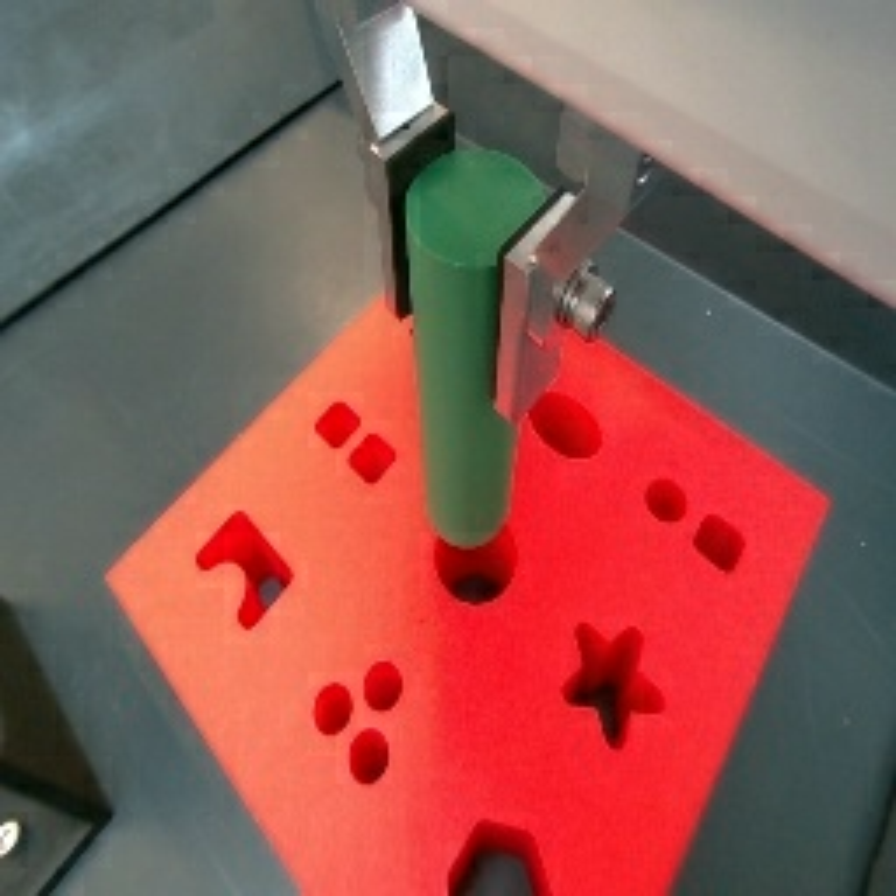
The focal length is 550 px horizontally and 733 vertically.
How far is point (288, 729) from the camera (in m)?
0.206
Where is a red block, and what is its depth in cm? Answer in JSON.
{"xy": [351, 754], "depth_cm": 20.3}
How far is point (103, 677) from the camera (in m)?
0.271
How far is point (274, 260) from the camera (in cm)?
41.3
